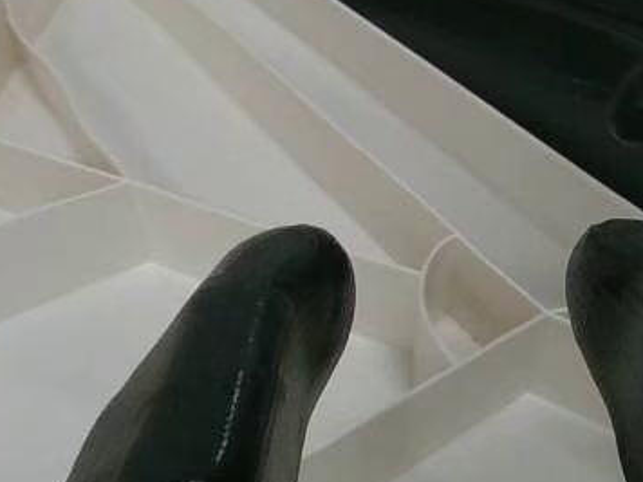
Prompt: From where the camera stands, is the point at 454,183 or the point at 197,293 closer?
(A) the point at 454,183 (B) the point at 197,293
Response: B

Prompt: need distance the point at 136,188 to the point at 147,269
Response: 3 centimetres

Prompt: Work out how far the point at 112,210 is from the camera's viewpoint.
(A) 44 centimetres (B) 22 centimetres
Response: B

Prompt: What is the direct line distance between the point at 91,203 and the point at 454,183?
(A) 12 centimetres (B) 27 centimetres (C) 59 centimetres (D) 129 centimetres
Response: A

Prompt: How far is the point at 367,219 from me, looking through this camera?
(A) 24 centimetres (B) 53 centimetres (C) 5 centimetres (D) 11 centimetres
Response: A

